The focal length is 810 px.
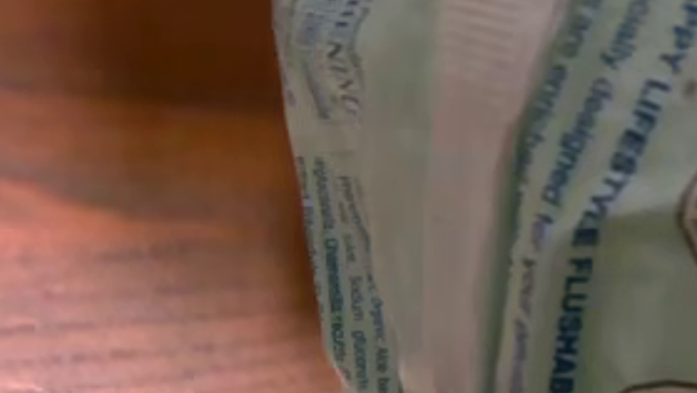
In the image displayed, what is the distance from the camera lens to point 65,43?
0.149 meters

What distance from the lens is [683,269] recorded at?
2.34 inches

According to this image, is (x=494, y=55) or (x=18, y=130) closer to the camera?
(x=494, y=55)

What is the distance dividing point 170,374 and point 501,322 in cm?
10.5

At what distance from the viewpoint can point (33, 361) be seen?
15.4 centimetres

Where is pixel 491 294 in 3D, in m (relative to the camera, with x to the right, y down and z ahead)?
(0.012, 0.008, 0.069)

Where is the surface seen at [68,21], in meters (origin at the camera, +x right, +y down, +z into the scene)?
(-0.046, -0.030, 0.149)

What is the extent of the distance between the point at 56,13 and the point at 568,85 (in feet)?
0.356

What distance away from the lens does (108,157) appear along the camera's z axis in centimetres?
15.3

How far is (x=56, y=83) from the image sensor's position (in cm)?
15.0

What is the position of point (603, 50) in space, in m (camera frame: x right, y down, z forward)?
(0.021, -0.012, 0.065)

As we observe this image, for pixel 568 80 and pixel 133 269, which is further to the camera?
pixel 133 269

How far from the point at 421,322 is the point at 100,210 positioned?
9.3cm

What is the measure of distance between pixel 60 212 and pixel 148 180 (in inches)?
0.59

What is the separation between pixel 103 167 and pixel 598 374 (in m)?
0.112

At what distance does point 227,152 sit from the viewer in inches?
6.23

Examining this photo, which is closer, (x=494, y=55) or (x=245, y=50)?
(x=494, y=55)

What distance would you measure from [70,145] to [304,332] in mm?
55

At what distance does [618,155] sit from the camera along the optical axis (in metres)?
0.062

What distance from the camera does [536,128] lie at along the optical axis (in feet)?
0.219

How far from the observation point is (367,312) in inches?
3.75
